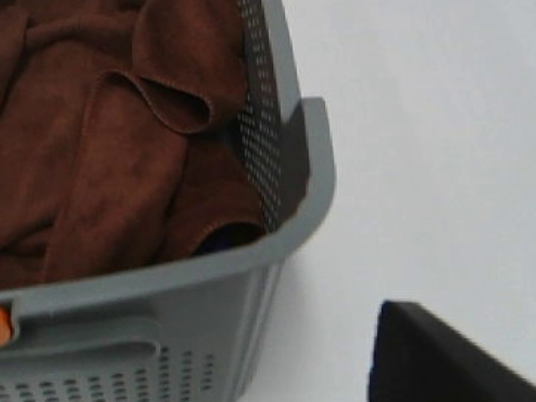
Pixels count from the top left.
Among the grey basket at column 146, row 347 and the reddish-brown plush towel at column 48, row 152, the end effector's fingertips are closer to the grey basket.
